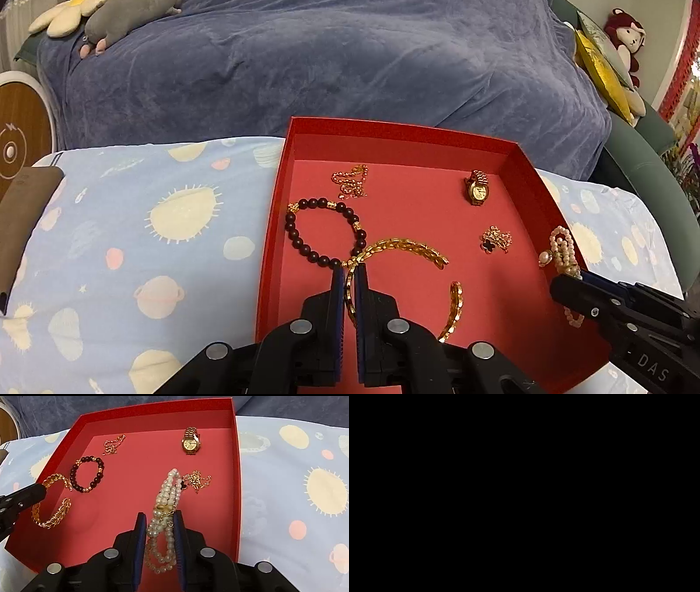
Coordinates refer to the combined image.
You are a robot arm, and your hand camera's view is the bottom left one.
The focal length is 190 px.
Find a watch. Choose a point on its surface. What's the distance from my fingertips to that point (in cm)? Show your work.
Where the fingertips would meet: at (160, 520), depth ≈ 12.9 cm
Watch: at (190, 441), depth ≈ 23.0 cm
Ahead = object depth − fingertip depth = 23.0 − 12.9 = 10.1 cm
Right of the fingertips ≈ 3.8 cm
Down from the fingertips ≈ -6.9 cm
Straight-line distance = √(ahead² + right² + down²) = √(10.1² + 3.8² + (-6.9)²) = 12.8 cm
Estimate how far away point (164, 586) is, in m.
0.146
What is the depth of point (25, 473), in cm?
31.5
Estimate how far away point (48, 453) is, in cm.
33.0
